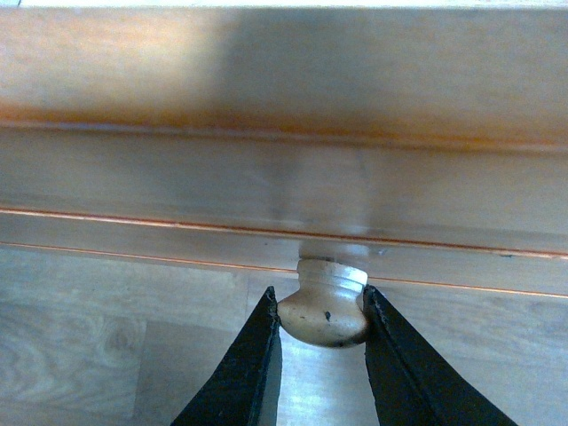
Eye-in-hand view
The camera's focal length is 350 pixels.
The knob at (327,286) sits 8.5 centimeters from the camera.
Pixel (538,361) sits 38.4 centimeters from the camera.
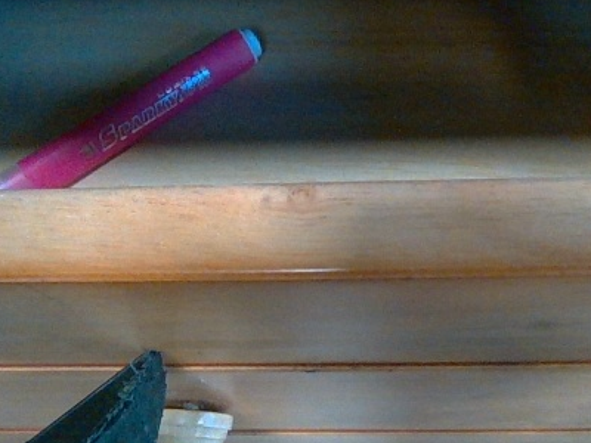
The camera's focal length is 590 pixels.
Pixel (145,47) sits 25.0 centimeters from the camera.
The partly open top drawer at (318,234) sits 7.5 centimeters from the camera.
